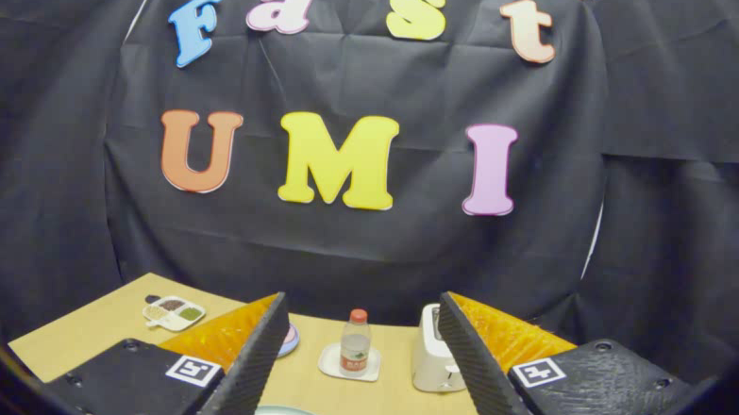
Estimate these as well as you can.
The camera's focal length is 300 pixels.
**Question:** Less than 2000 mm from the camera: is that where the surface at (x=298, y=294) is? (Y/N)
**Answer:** Y.

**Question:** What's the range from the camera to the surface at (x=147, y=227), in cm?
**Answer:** 90.9 cm.

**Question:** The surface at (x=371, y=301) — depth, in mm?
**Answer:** 932 mm.

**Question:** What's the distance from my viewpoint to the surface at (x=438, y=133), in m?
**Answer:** 0.838 m.

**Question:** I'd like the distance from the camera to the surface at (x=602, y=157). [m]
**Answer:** 0.759 m.

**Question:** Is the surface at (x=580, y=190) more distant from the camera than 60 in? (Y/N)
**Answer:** N.

